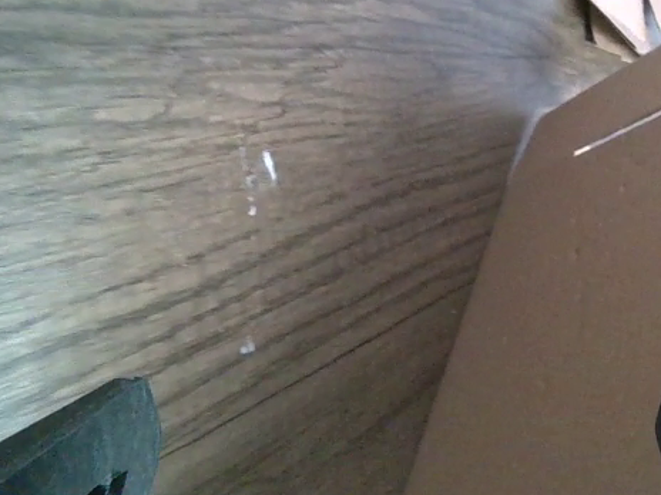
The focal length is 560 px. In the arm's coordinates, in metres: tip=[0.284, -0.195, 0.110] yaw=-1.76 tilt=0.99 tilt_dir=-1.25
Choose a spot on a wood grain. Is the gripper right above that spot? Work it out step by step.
Wood grain: pixel (242, 86)
Going straight down, the gripper lands at: (118, 328)
Error right in the image ≈ 0.043 m
Error up in the image ≈ 0.075 m
Image right, in the arm's axes = (cos(yaw), sin(yaw)) = (cos(-1.76), sin(-1.76)) = (-0.188, -0.982)
Image up, in the arm's axes = (-sin(yaw), cos(yaw)) = (0.982, -0.188)
Move = error right * image right + error up * image up = 0.043 * (-0.188, -0.982) + 0.075 * (0.982, -0.188) = (0.066, -0.056) m
New position = tip + move = (0.284, -0.195) + (0.066, -0.056) = (0.350, -0.251) m
Length of the move = sqrt(0.066^2 + (-0.056)^2) = 0.087 m
Lined up (within 0.02 m)? 0.087 >= 0.02, so no
